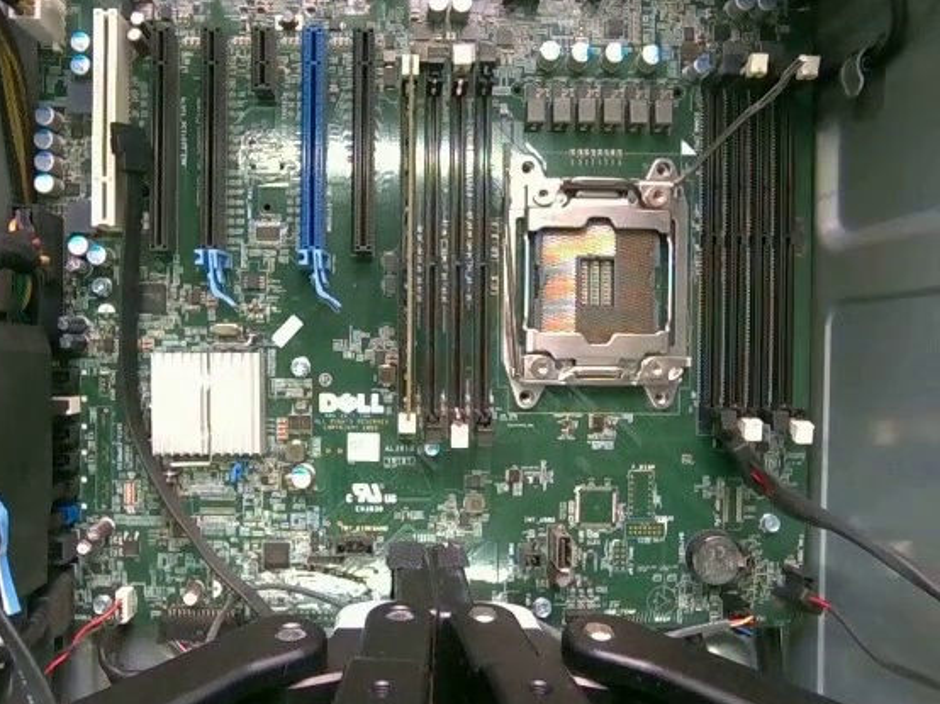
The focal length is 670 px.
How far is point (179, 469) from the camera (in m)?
0.274
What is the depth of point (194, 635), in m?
0.274
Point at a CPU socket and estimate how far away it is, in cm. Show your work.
Pixel: (594, 246)
Endpoints: (595, 385), (597, 178)
Apparent span = sqrt((597 - 595)^2 + (385 - 178)^2) = 207 px
True span ≈ 8.5 cm
Depth = focal length * true span / apparent span = 670 * 8.5 / 207 = 27.5 cm
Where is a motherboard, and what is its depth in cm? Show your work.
Pixel: (462, 301)
Endpoints: (66, 295), (808, 285)
Apparent span = sqrt((808 - 66)^2 + (295 - 285)^2) = 742 px
True span ≈ 31.0 cm
Depth = focal length * true span / apparent span = 670 * 31.0 / 742 = 28.0 cm
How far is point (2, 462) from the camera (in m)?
0.222
